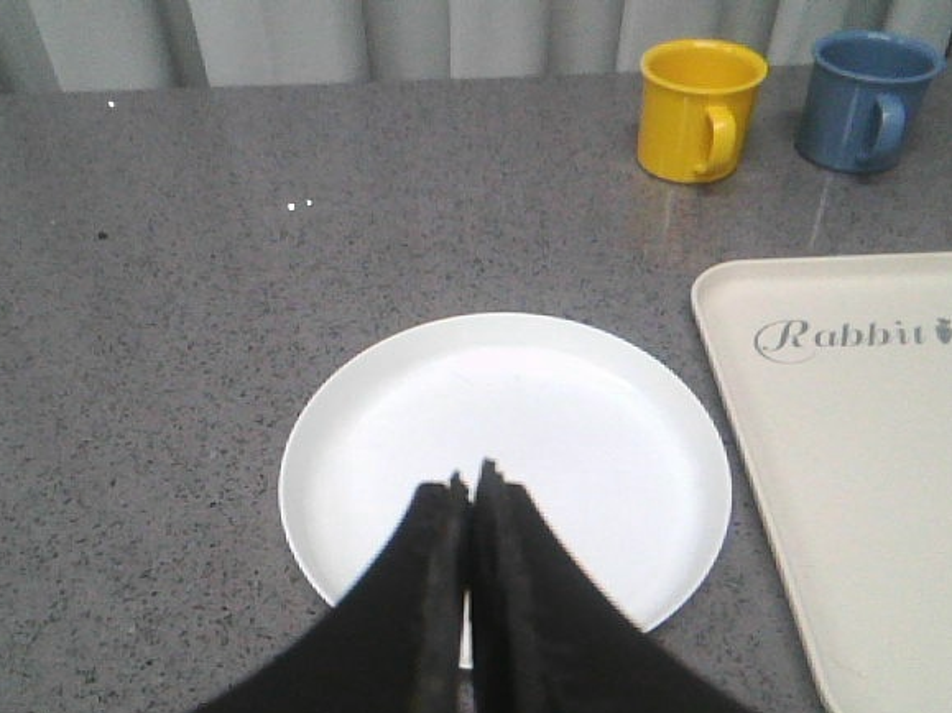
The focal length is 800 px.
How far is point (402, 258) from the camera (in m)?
0.480
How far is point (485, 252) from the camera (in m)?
0.481
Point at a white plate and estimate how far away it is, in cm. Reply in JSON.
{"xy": [581, 418], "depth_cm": 38.1}
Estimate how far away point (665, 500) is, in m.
0.344
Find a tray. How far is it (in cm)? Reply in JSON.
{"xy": [855, 365], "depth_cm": 39.4}
